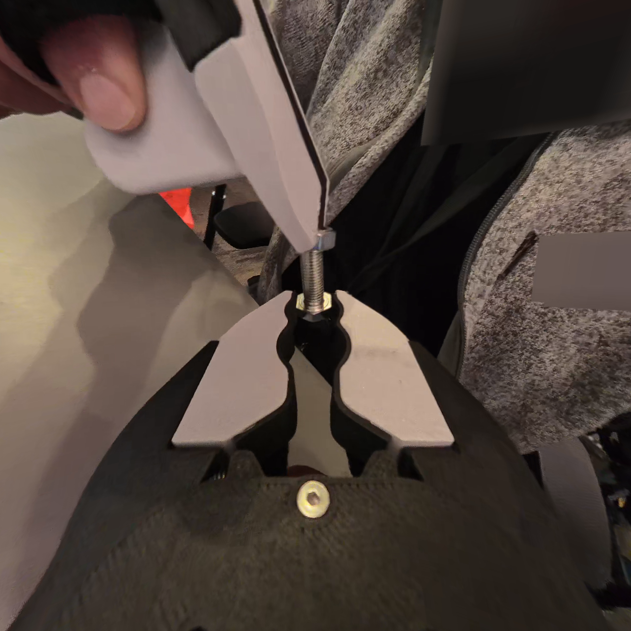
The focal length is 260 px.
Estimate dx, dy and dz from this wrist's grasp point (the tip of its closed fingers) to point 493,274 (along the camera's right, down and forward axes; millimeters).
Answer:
(112, -15, 24)

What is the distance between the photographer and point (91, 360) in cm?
15.7

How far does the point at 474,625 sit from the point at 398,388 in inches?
1.78

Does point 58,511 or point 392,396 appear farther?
point 58,511

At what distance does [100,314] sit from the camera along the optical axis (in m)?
0.178

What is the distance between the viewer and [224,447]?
0.062 meters

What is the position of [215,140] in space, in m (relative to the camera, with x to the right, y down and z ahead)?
(-0.026, -0.045, 0.067)

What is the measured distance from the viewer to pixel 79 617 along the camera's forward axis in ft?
0.121

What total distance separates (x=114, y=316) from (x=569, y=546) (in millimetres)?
446

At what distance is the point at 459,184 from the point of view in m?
0.193

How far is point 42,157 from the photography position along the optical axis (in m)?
0.248

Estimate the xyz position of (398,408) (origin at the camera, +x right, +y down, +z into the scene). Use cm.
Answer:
(2.2, 2.4, 7.0)

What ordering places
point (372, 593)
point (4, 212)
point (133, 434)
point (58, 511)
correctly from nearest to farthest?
point (372, 593)
point (133, 434)
point (58, 511)
point (4, 212)

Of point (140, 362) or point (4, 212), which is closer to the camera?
point (140, 362)

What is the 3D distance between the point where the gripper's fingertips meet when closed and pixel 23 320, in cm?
17.2

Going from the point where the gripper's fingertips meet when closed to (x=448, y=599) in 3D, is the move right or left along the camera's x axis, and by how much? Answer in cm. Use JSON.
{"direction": "right", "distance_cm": 1.9}

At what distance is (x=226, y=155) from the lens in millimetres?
69

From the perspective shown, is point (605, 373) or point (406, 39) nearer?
point (605, 373)

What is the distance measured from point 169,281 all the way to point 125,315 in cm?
4.7

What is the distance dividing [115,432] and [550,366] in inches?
10.27

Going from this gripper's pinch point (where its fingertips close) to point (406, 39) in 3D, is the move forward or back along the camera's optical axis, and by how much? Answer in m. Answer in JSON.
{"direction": "forward", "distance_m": 0.057}

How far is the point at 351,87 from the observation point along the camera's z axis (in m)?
0.226

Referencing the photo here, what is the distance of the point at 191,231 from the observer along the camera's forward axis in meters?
0.274

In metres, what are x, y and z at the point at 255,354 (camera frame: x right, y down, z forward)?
(-0.020, 0.013, 0.087)

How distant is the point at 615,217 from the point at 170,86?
0.703ft

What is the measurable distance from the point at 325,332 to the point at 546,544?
8.48 inches

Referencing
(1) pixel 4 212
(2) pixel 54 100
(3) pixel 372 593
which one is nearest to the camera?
(3) pixel 372 593
